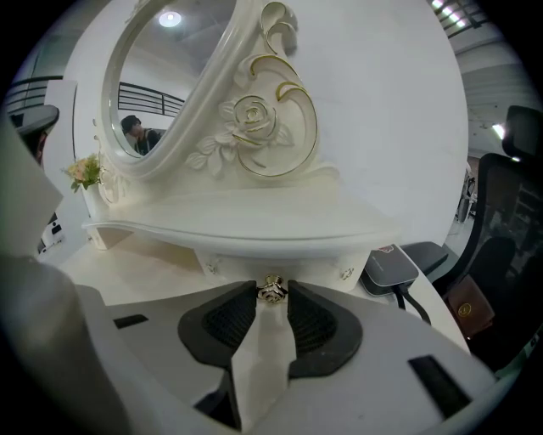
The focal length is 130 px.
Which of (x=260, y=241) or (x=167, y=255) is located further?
(x=167, y=255)

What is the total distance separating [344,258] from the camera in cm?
9.1

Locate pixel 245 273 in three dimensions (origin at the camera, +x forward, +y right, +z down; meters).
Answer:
(0.113, -0.025, 0.053)

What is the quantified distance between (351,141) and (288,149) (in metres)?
0.110

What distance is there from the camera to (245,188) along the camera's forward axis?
7.69 inches

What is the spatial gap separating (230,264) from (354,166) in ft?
0.760

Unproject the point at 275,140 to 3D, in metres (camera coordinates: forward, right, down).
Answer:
(0.158, 0.004, -0.104)

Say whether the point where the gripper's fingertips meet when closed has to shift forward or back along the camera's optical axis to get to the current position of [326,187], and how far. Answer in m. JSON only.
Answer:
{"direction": "forward", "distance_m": 0.073}

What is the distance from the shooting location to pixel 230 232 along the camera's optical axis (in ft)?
0.252

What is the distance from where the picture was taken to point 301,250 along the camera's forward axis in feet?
0.222

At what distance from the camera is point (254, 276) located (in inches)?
4.39

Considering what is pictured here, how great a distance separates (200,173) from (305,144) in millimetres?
171

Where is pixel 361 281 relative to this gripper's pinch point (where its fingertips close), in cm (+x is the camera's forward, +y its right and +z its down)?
(0.9, 10.4, 1.7)

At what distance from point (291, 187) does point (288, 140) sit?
0.214 feet

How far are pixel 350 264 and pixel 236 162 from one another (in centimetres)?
19.0

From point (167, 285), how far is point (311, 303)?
0.181m

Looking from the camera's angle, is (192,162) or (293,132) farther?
(192,162)

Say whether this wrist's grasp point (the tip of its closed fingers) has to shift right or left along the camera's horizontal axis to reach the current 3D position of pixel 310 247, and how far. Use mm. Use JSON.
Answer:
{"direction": "right", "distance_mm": 27}

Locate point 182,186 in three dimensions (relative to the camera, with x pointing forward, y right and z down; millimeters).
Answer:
(210, -168, -59)

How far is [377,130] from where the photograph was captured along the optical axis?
0.497 ft

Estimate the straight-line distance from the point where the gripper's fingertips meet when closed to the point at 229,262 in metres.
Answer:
0.037

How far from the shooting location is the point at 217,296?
7.3 centimetres

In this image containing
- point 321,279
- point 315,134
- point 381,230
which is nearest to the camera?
point 381,230

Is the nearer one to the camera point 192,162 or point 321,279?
point 321,279

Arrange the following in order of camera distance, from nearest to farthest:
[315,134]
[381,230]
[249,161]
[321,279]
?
[381,230] → [321,279] → [315,134] → [249,161]

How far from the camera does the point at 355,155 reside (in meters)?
0.178

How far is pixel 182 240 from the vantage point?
8.2 centimetres
